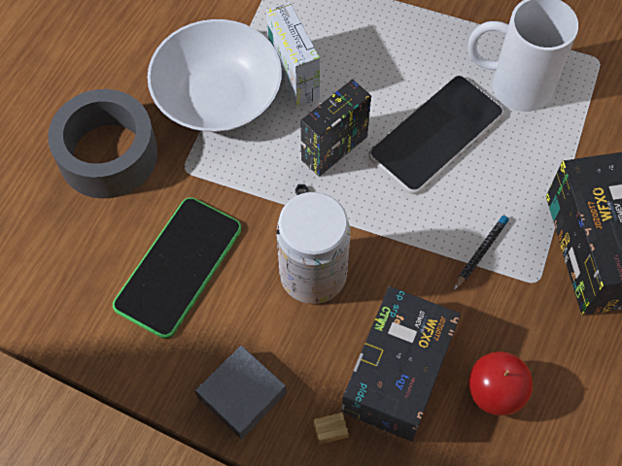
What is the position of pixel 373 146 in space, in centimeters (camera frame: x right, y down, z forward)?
(6.8, -9.4, 105.9)

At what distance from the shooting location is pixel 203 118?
3.536 feet

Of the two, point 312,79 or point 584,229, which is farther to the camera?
point 312,79

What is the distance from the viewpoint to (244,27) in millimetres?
1089

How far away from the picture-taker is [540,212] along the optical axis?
1.033 m

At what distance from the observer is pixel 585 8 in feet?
3.768

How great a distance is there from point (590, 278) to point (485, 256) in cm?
11.4

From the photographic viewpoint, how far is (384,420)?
903 millimetres

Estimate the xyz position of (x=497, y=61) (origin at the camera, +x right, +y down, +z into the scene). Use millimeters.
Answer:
(205, -189, 1077)

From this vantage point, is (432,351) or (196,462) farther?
(196,462)

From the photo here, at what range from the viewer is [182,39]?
109.1 centimetres

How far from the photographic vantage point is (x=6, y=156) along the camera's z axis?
1.063 metres

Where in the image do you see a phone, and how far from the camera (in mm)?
[435, 134], 1065 mm

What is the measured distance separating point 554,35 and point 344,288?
357mm

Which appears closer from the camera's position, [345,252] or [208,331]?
[345,252]

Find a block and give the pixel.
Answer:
(330, 428)

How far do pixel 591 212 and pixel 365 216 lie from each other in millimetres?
230

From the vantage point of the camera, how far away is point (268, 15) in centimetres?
104.7

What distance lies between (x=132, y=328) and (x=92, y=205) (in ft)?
0.487
